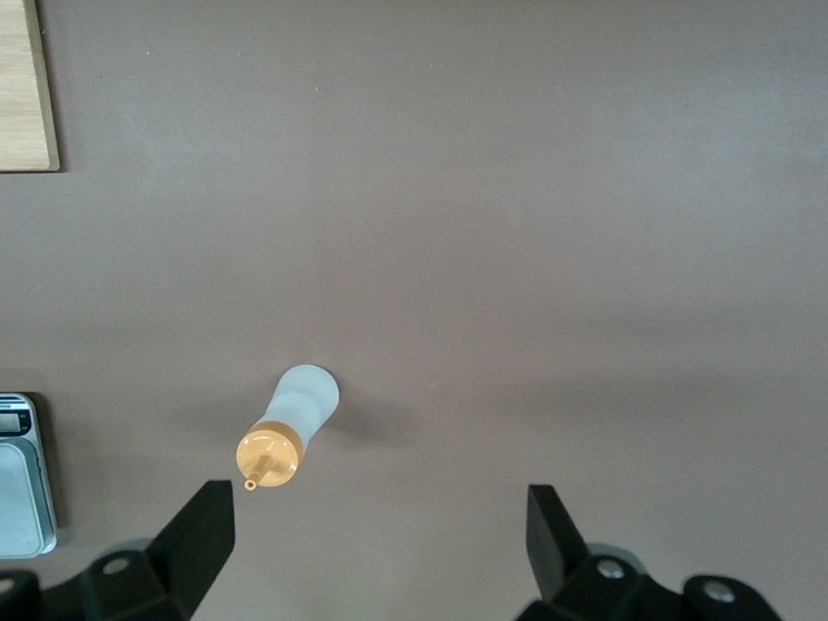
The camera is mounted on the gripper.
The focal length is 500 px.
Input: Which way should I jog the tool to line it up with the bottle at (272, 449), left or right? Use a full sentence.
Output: Measured against the claw, the bottle at (272, 449) lies left.
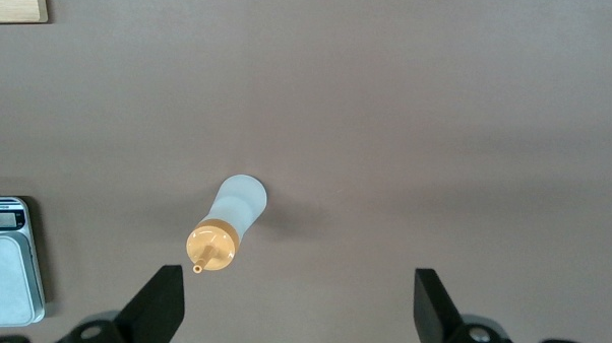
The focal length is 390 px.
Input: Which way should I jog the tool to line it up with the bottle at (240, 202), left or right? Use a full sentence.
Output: Measured against the claw, the bottle at (240, 202) lies left.
